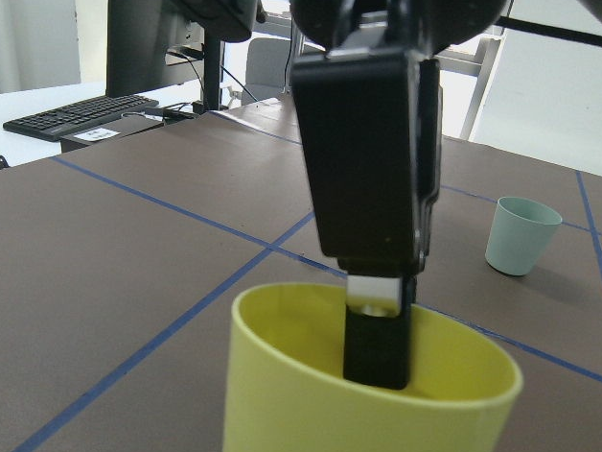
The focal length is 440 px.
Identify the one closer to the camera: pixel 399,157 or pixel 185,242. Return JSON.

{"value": "pixel 399,157"}

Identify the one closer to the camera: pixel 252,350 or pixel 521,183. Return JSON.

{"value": "pixel 252,350"}

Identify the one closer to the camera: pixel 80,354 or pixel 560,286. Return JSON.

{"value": "pixel 80,354"}

